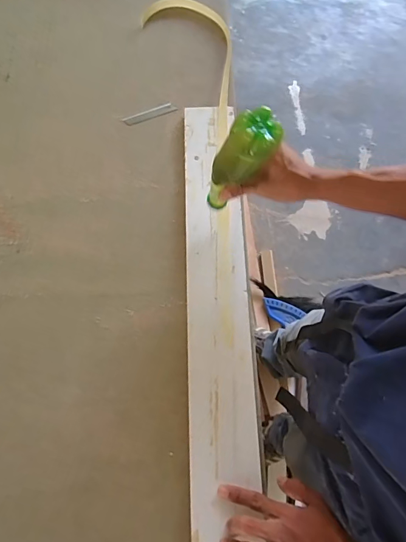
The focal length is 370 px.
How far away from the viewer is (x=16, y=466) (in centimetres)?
52.2

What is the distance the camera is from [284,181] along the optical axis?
476mm

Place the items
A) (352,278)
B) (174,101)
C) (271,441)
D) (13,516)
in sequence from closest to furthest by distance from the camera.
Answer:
(13,516) → (174,101) → (271,441) → (352,278)

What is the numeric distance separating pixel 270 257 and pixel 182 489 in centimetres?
97.4

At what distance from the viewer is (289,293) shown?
54.48 inches

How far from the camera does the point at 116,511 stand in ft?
1.700

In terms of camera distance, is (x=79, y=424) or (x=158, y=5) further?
(x=158, y=5)

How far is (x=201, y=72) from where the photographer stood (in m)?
0.712

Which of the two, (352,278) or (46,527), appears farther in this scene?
(352,278)

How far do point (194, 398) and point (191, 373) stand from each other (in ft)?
0.106

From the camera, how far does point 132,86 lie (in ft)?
2.343

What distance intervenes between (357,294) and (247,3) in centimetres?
178.1

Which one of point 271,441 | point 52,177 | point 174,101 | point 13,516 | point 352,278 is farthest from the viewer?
point 352,278

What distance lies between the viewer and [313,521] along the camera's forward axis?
478mm

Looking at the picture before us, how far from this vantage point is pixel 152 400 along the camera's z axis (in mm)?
566

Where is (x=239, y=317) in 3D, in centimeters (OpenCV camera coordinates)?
(5.3, 6.7, 57.4)

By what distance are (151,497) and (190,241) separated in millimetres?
362

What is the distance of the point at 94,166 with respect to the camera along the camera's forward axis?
25.57 inches

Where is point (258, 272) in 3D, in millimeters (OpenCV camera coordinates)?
(196, 0, 1367)

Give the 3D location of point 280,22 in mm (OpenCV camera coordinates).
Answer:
(367, -1188, 1698)

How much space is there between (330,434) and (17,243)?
533 millimetres

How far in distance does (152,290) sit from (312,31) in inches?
66.74

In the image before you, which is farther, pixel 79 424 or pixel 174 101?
pixel 174 101
